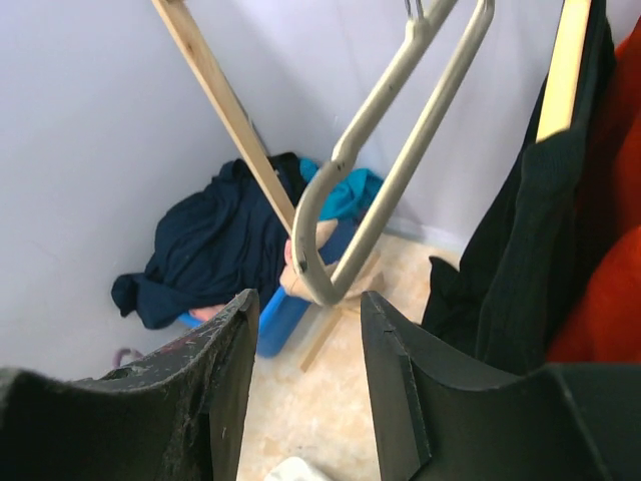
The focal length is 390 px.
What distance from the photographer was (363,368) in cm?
66.1

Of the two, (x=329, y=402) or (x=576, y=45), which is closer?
(x=576, y=45)

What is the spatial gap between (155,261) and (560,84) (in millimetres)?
754

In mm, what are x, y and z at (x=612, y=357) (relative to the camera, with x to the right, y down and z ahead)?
(161, 62, 214)

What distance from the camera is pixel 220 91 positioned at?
427 mm

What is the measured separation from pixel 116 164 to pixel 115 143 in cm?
3.8

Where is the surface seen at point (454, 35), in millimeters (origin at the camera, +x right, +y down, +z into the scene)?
(168, -261, 487)

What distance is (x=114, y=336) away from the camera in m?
0.788

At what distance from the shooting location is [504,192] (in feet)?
1.666

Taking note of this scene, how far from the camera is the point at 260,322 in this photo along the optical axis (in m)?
0.636

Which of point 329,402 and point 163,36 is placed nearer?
point 329,402

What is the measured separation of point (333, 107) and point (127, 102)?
0.368 m

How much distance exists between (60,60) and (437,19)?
612mm

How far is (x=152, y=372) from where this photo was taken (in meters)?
0.074

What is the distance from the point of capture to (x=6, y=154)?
587 millimetres

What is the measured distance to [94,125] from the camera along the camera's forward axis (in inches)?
26.21

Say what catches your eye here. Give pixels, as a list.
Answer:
- pale grey hanger (410, 157)

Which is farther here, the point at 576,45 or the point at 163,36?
the point at 163,36
